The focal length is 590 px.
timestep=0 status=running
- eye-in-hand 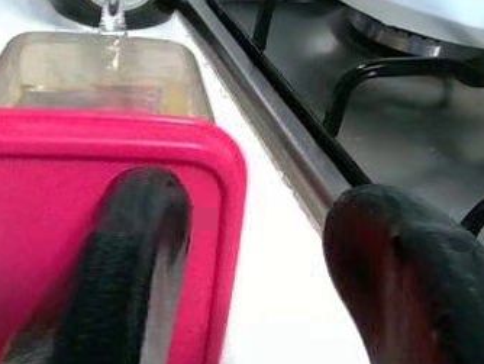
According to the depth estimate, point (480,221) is 21 cm from the camera.
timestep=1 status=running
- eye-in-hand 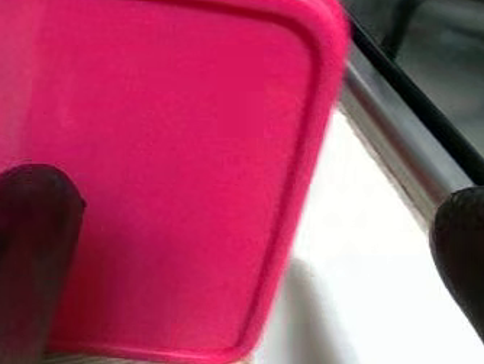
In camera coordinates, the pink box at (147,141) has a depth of 10 cm.
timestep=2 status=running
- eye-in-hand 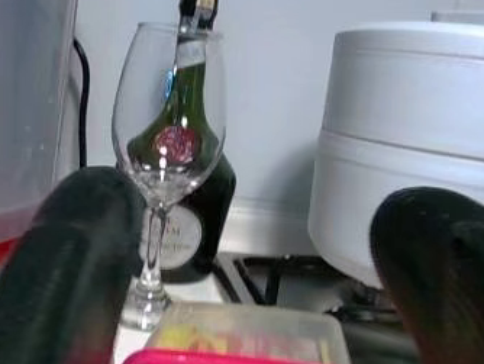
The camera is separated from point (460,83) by 35 cm.
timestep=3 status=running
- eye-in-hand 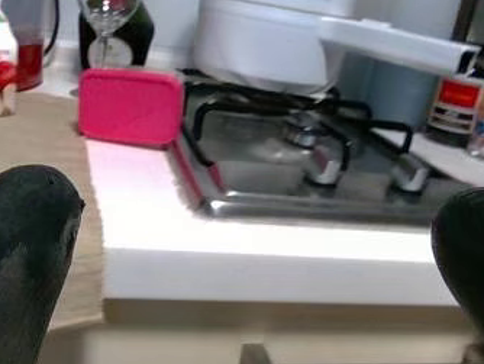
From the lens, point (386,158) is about 61 cm away.
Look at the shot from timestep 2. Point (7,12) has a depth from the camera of 32 cm.
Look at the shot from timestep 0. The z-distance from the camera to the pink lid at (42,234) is 11 cm.
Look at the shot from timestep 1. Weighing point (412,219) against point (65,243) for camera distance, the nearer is point (65,243).
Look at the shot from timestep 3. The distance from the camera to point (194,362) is 41 cm.
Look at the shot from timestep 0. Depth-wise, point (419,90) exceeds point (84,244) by 25 cm.
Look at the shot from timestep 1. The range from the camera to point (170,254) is 12 cm.
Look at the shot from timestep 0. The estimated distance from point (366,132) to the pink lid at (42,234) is 21 cm.
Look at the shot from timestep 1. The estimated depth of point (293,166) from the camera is 11 cm.
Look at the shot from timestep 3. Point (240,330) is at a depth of 41 cm.
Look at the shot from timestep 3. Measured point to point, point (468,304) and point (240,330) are 33 cm apart.
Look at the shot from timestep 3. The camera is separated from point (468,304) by 10 cm.
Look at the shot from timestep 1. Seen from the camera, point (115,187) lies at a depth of 11 cm.
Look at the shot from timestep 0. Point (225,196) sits 11 cm from the camera.
